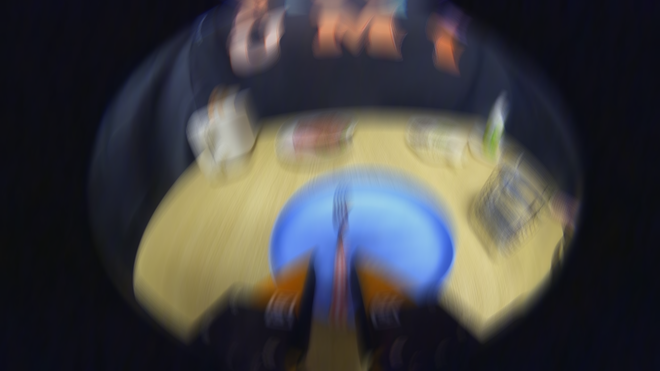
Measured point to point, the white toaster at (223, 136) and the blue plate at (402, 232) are 39.4 centimeters apart.
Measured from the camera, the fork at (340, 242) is 17.0 centimeters away.
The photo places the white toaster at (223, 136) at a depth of 29.2 centimeters.
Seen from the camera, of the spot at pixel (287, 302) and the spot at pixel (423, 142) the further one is the spot at pixel (423, 142).
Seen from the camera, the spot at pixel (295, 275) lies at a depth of 10.9 centimeters.
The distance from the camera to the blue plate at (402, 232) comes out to 18.6 centimeters.
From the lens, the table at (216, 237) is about 20.2 centimeters away.
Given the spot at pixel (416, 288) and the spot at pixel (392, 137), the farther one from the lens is the spot at pixel (392, 137).
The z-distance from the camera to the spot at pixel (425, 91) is 49.0 centimeters.
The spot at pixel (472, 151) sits 34.0 centimeters from the camera.
